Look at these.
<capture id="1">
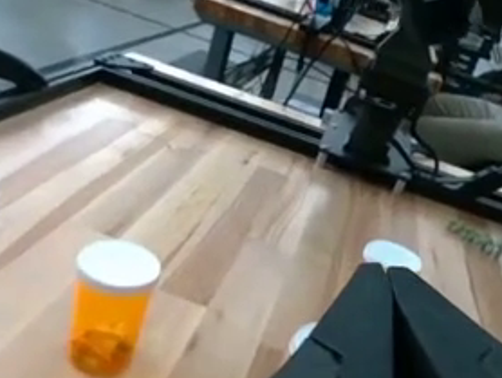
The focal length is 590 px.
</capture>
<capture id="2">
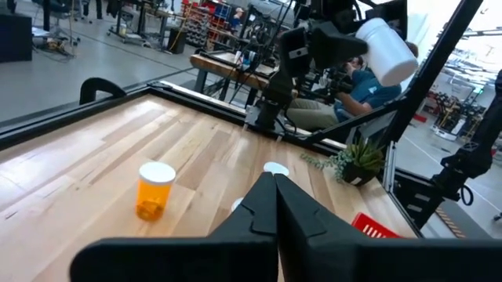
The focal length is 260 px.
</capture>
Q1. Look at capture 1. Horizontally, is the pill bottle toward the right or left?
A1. Left

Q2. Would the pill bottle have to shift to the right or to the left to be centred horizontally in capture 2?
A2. Right

